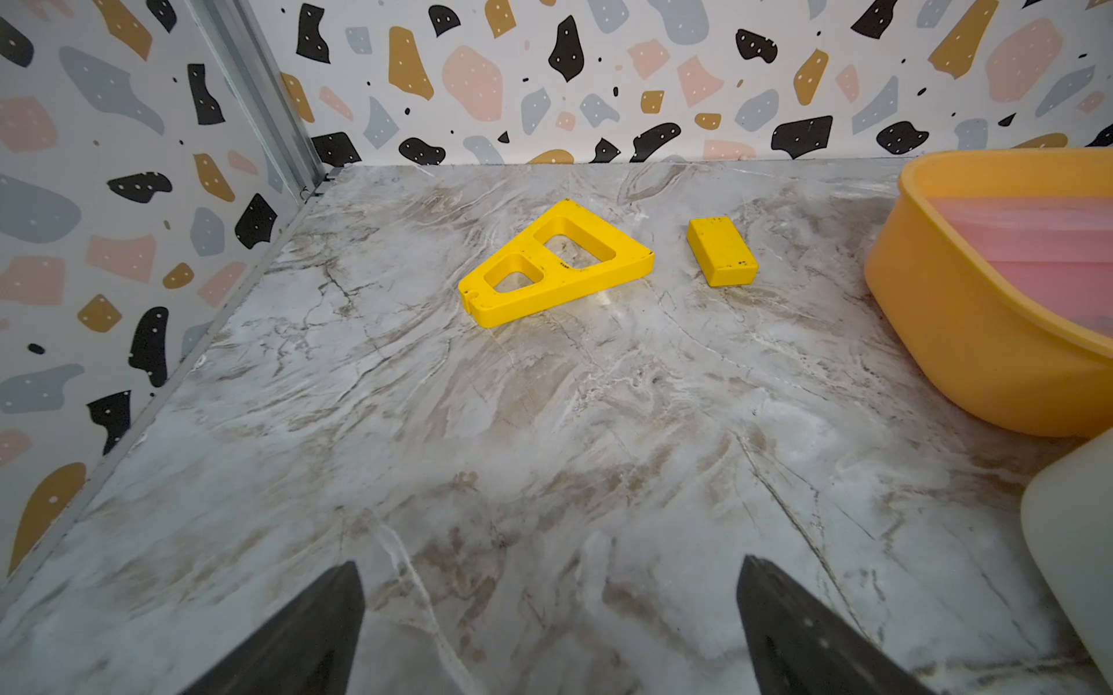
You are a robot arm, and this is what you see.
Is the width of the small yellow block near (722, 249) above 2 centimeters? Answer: yes
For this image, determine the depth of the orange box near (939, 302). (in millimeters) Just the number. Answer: 193
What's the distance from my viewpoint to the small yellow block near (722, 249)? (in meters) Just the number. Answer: 0.270
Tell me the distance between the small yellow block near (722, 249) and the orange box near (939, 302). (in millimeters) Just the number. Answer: 115
